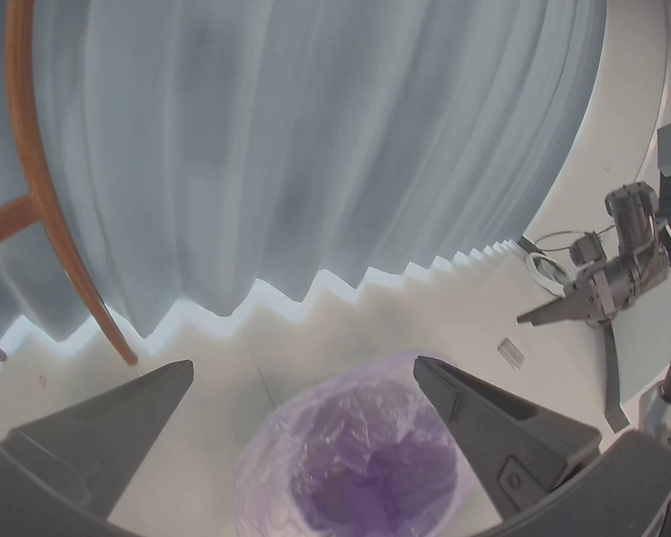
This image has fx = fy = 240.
Operator: Which is further off, the point at (486, 285) or the point at (229, 89)? Answer in JSON.
Robot: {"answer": "point at (486, 285)"}
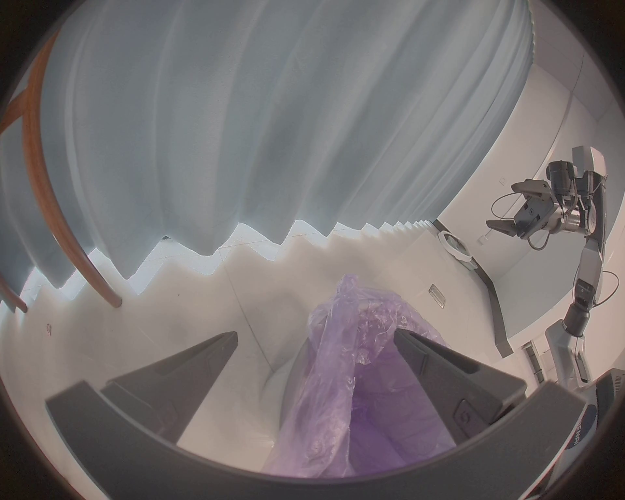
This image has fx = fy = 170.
Operator: Which is further off, the point at (217, 300) or the point at (230, 122)? Answer in JSON.
Robot: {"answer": "point at (217, 300)"}
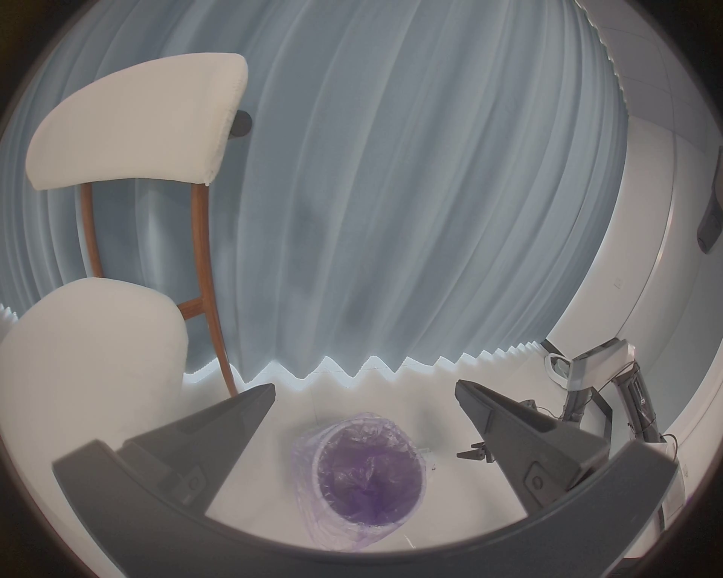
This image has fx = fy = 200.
Operator: Which is further off, the point at (298, 305) or the point at (493, 384)? Answer in JSON.
Robot: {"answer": "point at (493, 384)"}
